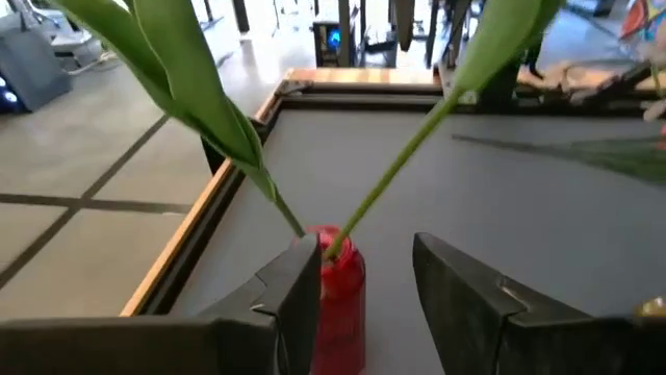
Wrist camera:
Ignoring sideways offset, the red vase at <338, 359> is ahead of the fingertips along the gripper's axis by 3.1 in.
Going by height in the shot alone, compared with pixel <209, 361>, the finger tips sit higher.
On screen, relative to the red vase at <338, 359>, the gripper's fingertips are higher.
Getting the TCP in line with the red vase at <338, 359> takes 0.3 in left and 5.2 in down.
